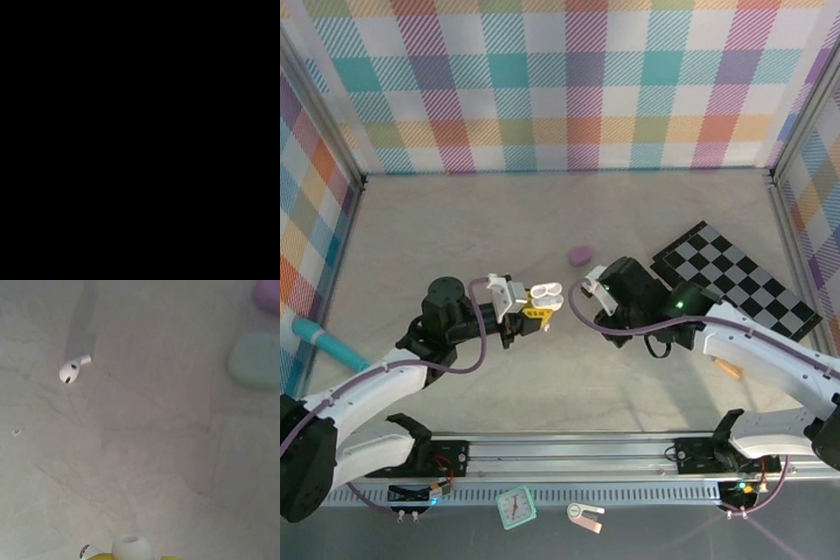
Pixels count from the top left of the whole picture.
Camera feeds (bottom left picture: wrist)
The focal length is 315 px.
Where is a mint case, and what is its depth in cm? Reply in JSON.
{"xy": [268, 359], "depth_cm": 25.2}
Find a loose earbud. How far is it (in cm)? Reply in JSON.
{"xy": [70, 369], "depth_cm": 25.1}
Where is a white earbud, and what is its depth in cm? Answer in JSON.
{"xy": [133, 551], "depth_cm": 8.8}
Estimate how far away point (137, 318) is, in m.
0.278
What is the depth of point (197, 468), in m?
0.264
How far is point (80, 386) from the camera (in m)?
0.268
